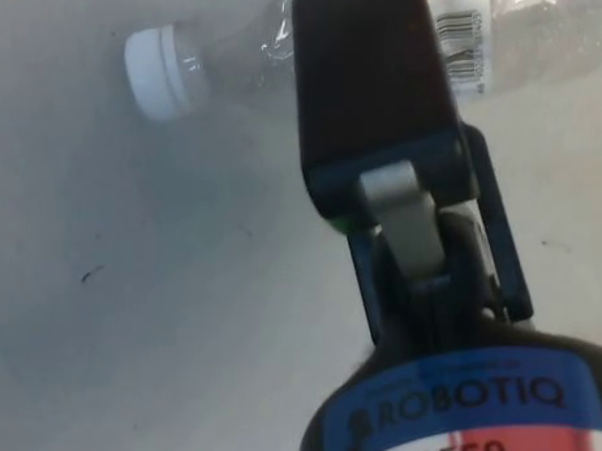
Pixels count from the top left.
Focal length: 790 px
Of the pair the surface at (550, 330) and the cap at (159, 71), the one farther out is the surface at (550, 330).
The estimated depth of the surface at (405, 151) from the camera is 14.2 centimeters.
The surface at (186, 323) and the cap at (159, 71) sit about 17.6 centimeters from each other.
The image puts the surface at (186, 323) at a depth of 41.3 centimeters.
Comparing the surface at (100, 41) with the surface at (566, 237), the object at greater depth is the surface at (566, 237).
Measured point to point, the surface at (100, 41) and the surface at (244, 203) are 9.7 centimeters apart.
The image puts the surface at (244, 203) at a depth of 36.4 centimeters.
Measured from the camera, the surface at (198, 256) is 38.3 centimeters away.
